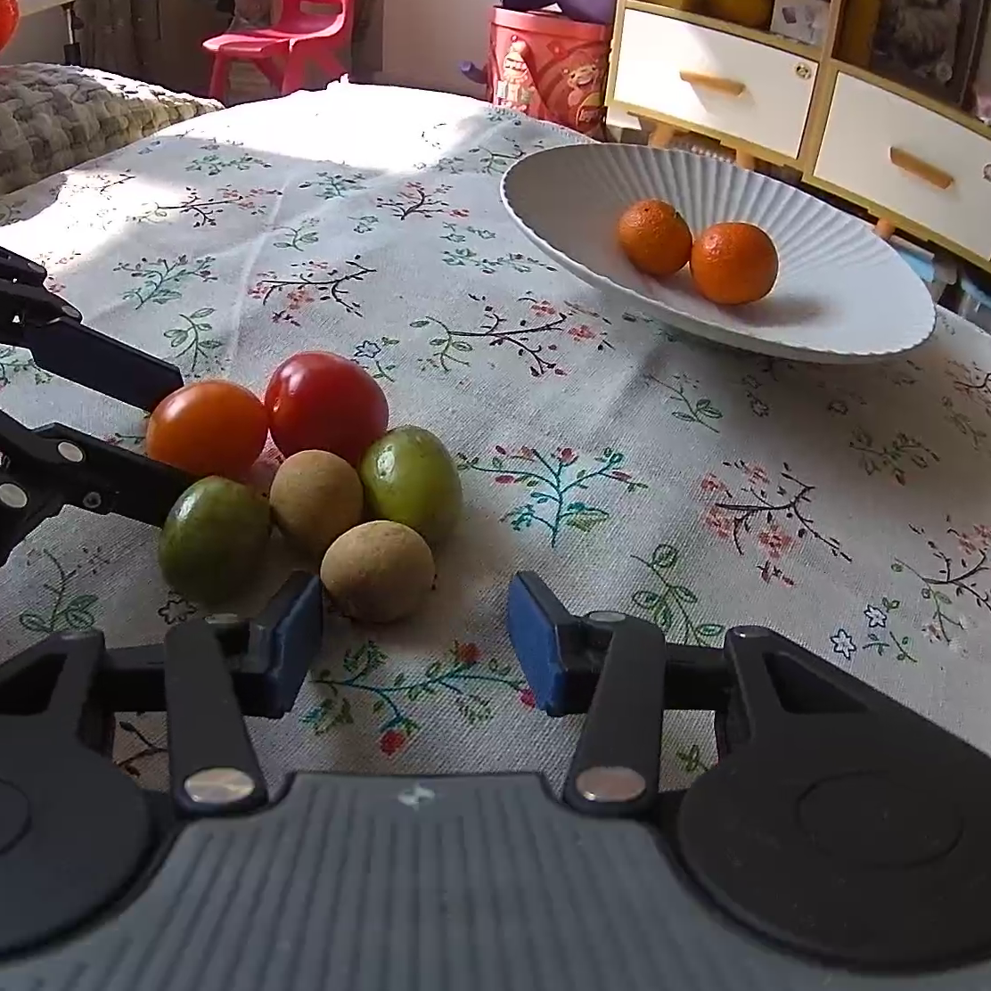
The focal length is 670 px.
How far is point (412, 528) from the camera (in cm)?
16.8
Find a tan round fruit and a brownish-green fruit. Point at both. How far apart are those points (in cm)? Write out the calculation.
Tan round fruit: at (376, 570), depth ~ 15.0 cm
Brownish-green fruit: at (218, 526), depth ~ 15.5 cm
Gap in the image plane ~ 4.0 cm
Depth gap = 15.5 - 15.0 = 0.5 cm
Total distance = sqrt(gap in the image plane**2 + depth gap**2) = sqrt(4.0**2 + 0.5**2) = 4.0 cm
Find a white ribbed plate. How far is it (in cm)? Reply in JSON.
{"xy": [847, 300], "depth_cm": 25.7}
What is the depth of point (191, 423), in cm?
17.9
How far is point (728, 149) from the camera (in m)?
1.027
